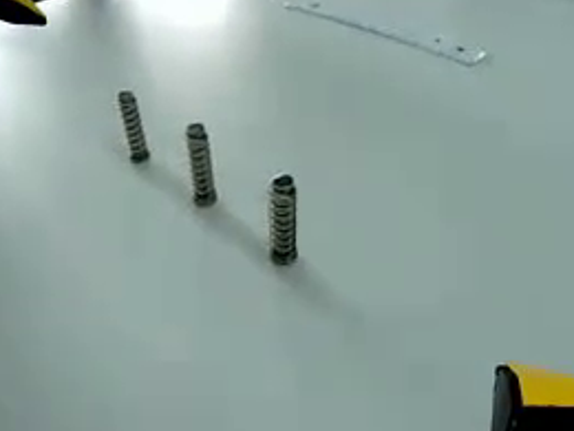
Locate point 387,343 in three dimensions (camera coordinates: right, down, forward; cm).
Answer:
(5.4, 6.8, 23.9)

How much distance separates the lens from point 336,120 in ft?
1.304

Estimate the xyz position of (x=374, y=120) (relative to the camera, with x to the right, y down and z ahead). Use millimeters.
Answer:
(77, -81, 400)

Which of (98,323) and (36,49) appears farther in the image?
(36,49)

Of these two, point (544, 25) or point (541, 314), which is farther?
point (544, 25)

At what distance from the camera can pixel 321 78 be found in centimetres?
45.8

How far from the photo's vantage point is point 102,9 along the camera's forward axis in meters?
0.661

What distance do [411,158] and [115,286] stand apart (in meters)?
0.236

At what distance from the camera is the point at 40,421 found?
19.5 centimetres

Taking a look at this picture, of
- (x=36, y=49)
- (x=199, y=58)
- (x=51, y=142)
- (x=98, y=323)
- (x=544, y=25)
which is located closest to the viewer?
(x=98, y=323)

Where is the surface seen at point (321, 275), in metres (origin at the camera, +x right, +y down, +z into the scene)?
(0.020, 0.035, 0.274)

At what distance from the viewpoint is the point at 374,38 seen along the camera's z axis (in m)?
0.538

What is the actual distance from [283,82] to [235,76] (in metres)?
0.052

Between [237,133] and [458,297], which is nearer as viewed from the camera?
[458,297]

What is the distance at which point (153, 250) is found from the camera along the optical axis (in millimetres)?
286

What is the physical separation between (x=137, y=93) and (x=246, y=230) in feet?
0.743

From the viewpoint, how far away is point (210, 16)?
23.95 inches

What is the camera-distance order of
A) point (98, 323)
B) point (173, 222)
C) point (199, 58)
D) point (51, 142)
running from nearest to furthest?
1. point (98, 323)
2. point (173, 222)
3. point (51, 142)
4. point (199, 58)

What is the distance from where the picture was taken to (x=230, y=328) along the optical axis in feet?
0.806

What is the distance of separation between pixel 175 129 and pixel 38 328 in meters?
0.214

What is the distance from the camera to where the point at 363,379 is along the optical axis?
224 millimetres

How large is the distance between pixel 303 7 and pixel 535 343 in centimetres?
55.6

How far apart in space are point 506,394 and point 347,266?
0.183 meters
